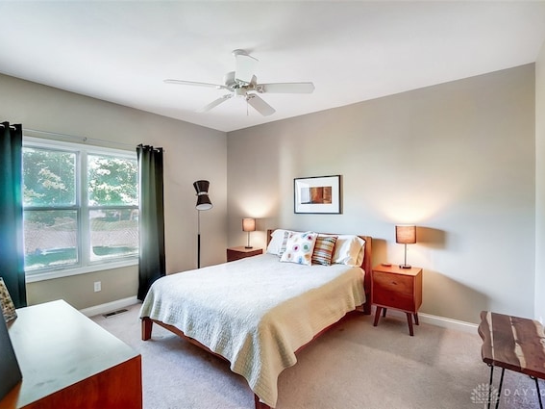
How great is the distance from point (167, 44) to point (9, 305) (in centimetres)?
211

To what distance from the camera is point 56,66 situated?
2648 millimetres

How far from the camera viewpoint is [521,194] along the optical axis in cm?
271

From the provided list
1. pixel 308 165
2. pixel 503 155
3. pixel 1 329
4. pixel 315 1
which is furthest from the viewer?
pixel 308 165

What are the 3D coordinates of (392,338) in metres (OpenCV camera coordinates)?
(1.21, 1.35, 2.85)

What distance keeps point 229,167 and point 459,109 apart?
3.53 metres

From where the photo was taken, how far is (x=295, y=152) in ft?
14.1

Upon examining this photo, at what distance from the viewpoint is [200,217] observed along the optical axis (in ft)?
15.4

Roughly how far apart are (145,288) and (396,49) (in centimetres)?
398

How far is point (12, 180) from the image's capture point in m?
2.76

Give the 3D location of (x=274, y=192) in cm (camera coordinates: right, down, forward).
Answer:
(3, -19, 455)

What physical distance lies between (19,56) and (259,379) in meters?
3.28

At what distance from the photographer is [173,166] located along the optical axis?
4.29 metres

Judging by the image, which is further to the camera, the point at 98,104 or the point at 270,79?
the point at 98,104

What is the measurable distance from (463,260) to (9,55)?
4743mm

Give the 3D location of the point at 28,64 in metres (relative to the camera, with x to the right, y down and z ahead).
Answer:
(-2.28, -1.30, 2.60)

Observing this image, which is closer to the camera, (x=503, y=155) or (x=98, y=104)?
(x=503, y=155)

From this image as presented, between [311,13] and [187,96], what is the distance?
1975mm

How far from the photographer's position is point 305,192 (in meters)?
4.17

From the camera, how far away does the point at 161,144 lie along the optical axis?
414 centimetres

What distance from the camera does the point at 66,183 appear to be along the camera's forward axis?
10.8ft

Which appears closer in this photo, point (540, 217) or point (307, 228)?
point (540, 217)

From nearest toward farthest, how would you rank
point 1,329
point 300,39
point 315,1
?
point 1,329 → point 315,1 → point 300,39
